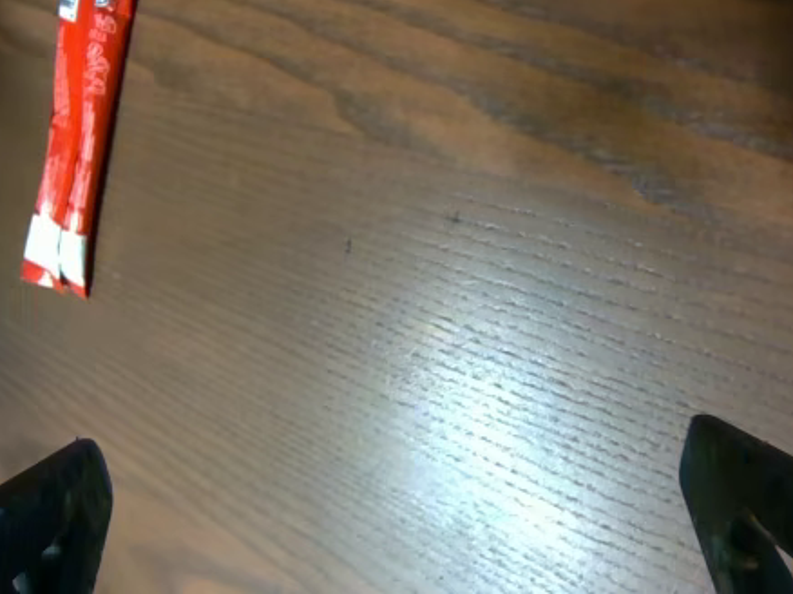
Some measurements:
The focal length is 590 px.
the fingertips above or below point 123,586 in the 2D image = Above.
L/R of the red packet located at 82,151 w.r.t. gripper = Left.
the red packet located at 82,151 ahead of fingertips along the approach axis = 15.7 centimetres.
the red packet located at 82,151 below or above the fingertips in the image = Above.
